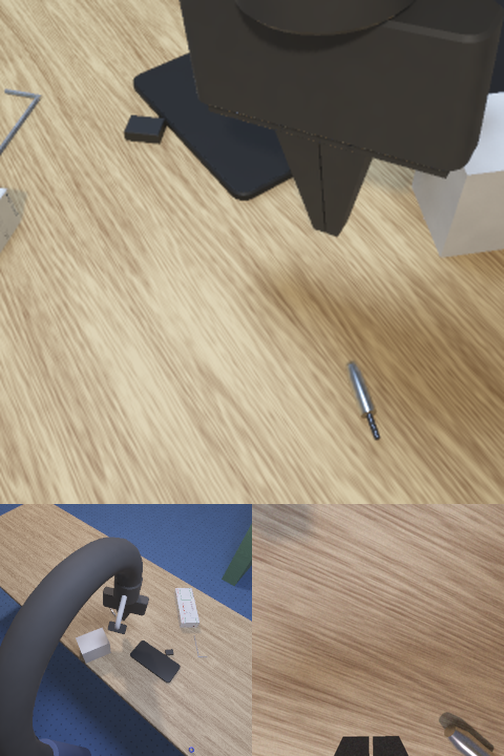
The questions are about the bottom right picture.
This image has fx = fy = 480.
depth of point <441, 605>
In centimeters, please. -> 17.2 cm
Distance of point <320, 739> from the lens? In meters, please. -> 0.196 m
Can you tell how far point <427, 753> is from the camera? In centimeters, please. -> 20.7 cm
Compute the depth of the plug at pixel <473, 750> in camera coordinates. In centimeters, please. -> 19.7 cm
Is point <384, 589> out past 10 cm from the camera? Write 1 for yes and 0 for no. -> 1
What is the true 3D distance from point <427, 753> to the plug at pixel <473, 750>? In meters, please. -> 0.021 m
